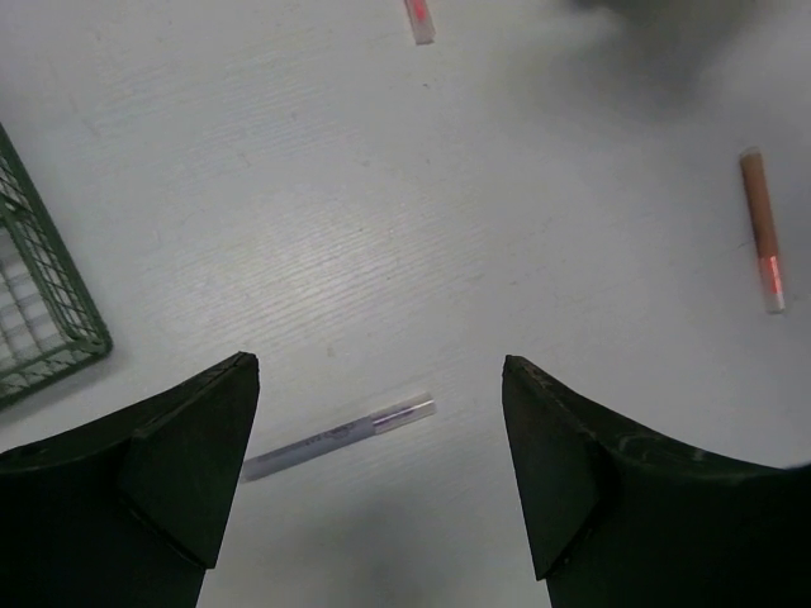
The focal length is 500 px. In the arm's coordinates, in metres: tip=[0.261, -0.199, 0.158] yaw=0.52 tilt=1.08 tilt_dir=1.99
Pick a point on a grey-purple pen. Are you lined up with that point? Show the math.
Grey-purple pen: at (418, 408)
Where the gripper would land if lowered vertically: (342, 382)
Gap right in the image: about 0.045 m
Gap up in the image: about -0.016 m
Image right, in the arm's axes = (cos(yaw), sin(yaw)) = (cos(0.52), sin(0.52)) = (0.868, 0.497)
Image up, in the arm's axes = (-sin(yaw), cos(yaw)) = (-0.497, 0.868)
Move = gap right * image right + gap up * image up = 0.045 * (0.868, 0.497) + (-0.016) * (-0.497, 0.868) = (0.047, 0.008) m
Target = tip + move = (0.261, -0.199) + (0.047, 0.008) = (0.308, -0.191) m
Length of the move = sqrt(0.047^2 + 0.008^2) = 0.048 m
Lined up (within 0.02 m)? 0.048 >= 0.02, so no
